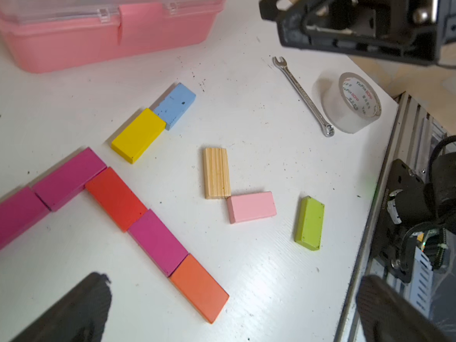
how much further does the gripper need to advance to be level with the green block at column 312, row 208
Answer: 210 mm
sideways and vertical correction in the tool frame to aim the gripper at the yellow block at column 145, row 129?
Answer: Left by 105 mm / down by 38 mm
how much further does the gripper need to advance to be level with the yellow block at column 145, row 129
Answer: 212 mm
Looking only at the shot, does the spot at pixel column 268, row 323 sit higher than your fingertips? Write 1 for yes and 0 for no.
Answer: 0
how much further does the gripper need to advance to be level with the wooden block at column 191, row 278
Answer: 110 mm
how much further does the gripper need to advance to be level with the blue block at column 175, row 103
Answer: 253 mm
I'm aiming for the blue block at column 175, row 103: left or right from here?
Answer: Left
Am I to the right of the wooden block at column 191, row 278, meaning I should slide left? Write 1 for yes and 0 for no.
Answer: 1
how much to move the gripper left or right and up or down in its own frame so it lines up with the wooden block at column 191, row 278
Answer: Left by 44 mm / down by 145 mm
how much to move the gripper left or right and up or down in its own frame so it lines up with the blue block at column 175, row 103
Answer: Left by 76 mm / down by 23 mm
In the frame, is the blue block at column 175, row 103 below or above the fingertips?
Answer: Above
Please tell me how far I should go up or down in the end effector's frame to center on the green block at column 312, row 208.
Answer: Down by 147 mm
